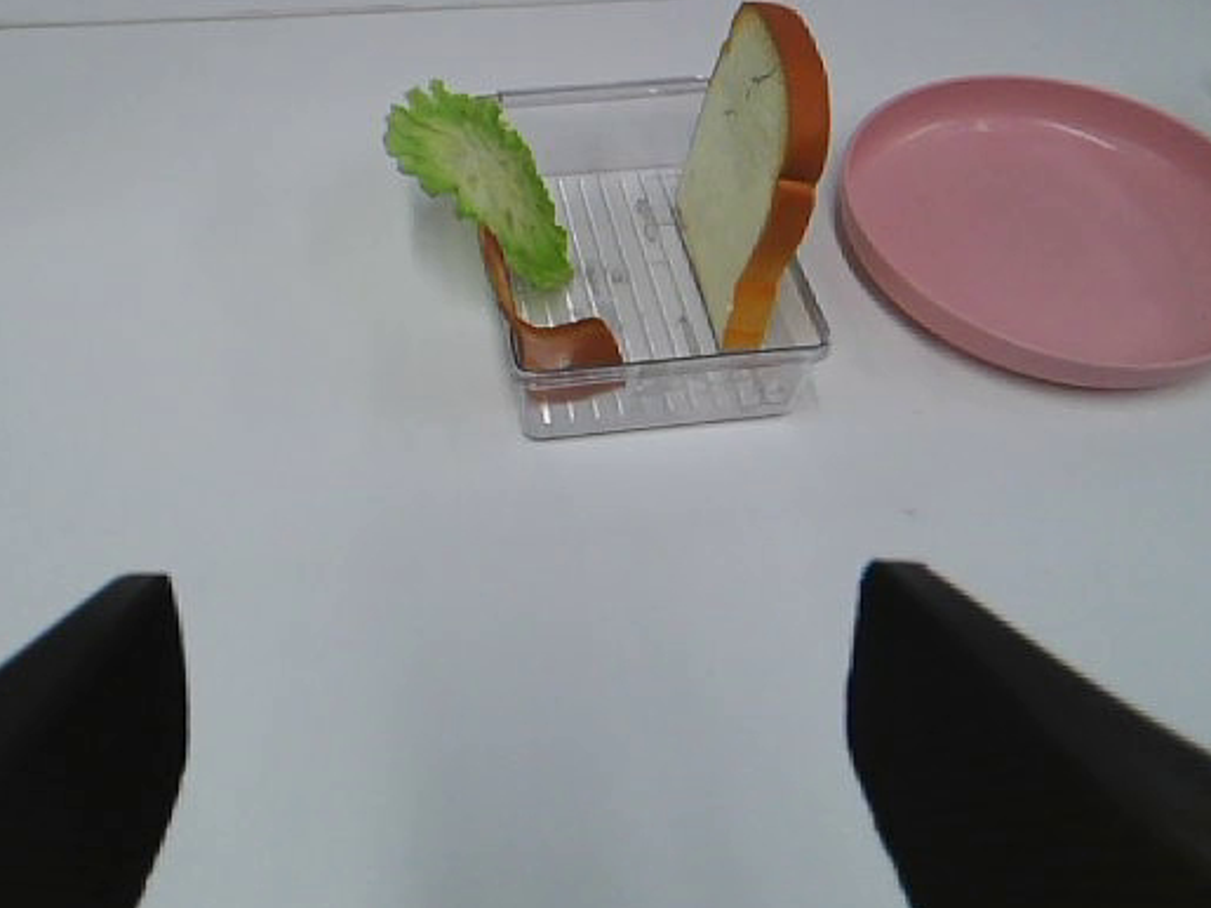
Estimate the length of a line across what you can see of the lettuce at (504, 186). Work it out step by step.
Physical span ~ 10.6 cm
Opposite edges: (407, 98), (568, 243)
Span in the image = sqrt((568 - 407)**2 + (243 - 98)**2) = 217 px
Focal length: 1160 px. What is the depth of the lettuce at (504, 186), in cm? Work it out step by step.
Distance = focal length * physical span / span in the image = 1160 * 10.6 / 217 = 56.7 cm
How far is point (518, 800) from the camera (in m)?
0.396
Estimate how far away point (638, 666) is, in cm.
43.1
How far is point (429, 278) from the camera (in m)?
0.563
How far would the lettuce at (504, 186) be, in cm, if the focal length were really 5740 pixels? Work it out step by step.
Distance = focal length * physical span / span in the image = 5740 * 10.6 / 217 = 280.4 cm
